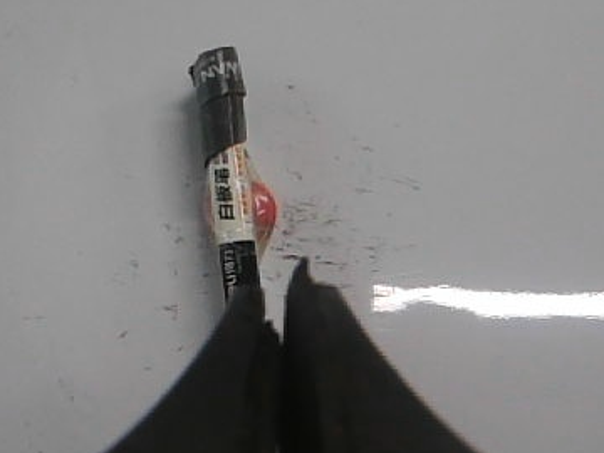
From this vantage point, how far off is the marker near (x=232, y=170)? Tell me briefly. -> About 32.3 cm.
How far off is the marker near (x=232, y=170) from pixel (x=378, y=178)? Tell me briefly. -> Straight line: 6.5 cm.
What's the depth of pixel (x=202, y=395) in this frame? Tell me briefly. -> Somewhere near 9.0 cm.
